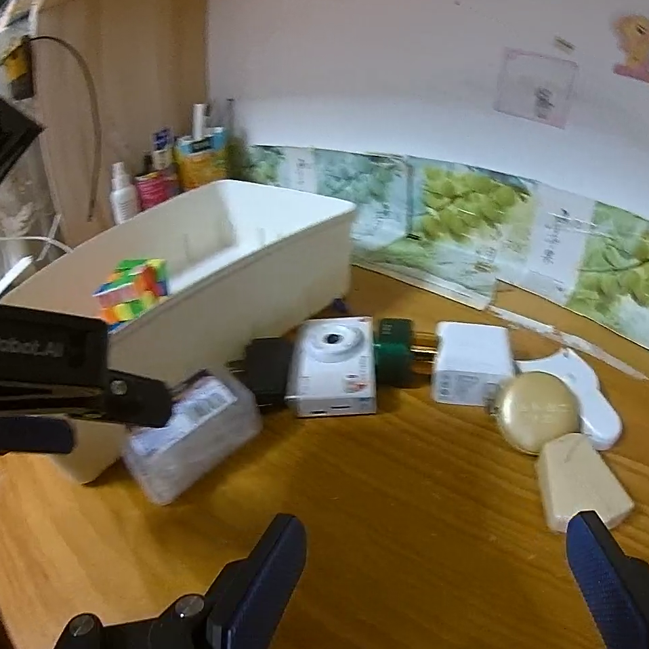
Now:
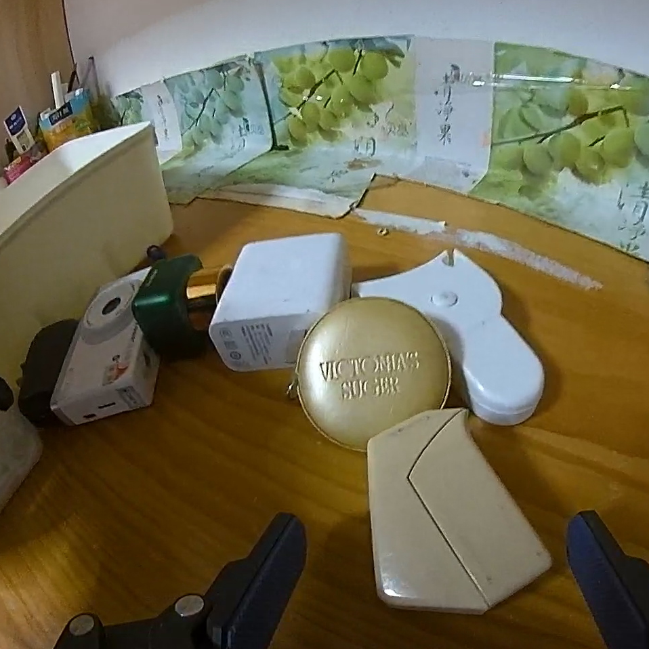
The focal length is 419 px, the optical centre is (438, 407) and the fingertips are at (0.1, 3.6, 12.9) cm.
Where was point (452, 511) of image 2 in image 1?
[590, 482]
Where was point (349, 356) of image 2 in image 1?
[530, 402]
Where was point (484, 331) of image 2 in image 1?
[590, 398]
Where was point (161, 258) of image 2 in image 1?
[343, 310]
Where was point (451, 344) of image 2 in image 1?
[575, 403]
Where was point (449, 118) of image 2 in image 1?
[553, 246]
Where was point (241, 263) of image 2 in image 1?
[445, 334]
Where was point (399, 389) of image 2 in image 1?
[555, 422]
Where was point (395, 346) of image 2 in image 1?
[554, 399]
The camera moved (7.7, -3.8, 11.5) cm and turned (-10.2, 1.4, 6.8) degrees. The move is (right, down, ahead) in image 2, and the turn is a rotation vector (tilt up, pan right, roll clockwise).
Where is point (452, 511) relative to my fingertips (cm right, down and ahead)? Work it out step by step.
Same point in image 1: (590, 482)
Lens distortion: too large to triangulate
Estimated depth: about 11.1 cm
Right of the camera = (x - centre x) * depth / focal length = (452 - 438) * 11.1 / 419 = 0.4 cm
Down from the camera = (y - centre y) * depth / focal length = (511 - 407) * 11.1 / 419 = 2.8 cm
From the fingertips = (right, down, depth) - fingertips = (0.4, 2.8, 11.1) - (0.1, 3.6, 12.9) = (0.3, -0.8, -1.8) cm
Between the fingers? maybe
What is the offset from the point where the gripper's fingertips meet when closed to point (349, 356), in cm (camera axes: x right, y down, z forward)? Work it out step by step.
Same point in image 1: (530, 402)
Lens distortion: small
Without the rotation = (530, 402) rotated by (10.2, -1.4, -6.8) degrees = (515, 316)
Disparity in x = 515 - 349 = 166 px
Pixels from centre = 515 - 438 = 77 px
Depth = (focal length * move right - pixels from centre * move ahead) / disparity = (419 * 7.7 - 77 * 11.5) / 166 = (3226.3 - 885.5) / 166 = 2340.8 / 166 = 14.1 cm
Right of the camera = (x - centre x) * depth / focal length = (349 - 438) * 14.1 / 419 = -3.0 cm
Down from the camera = (y - centre y) * depth / focal length = (356 - 407) * 14.1 / 419 = -1.7 cm
From the fingertips = (right, down, depth) - fingertips = (-3.0, -1.7, 14.1) - (0.1, 3.6, 12.9) = (-3.1, -5.3, 1.2) cm
Between the fingers? no
